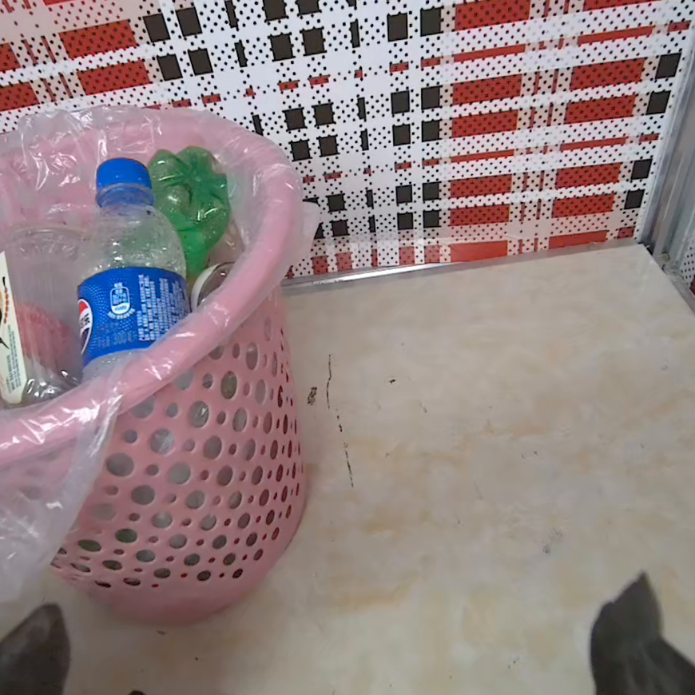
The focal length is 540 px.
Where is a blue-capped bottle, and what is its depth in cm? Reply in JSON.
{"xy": [133, 293], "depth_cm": 27.0}
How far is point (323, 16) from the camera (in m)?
0.483
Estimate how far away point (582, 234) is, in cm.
63.1
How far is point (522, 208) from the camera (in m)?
0.618
